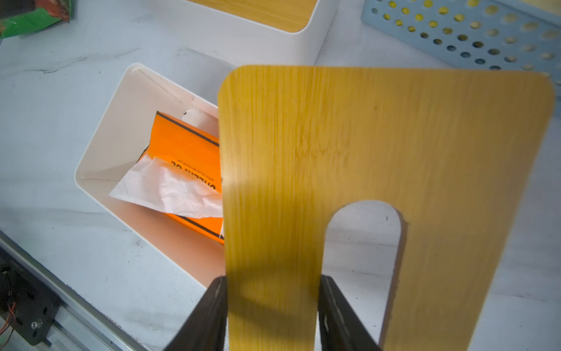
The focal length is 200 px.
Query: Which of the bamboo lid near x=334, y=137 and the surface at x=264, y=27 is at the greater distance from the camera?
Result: The surface at x=264, y=27 is farther.
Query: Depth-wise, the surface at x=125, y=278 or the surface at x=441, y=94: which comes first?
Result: The surface at x=441, y=94 is nearer.
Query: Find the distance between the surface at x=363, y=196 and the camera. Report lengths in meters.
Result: The surface at x=363, y=196 sits about 0.079 m away.
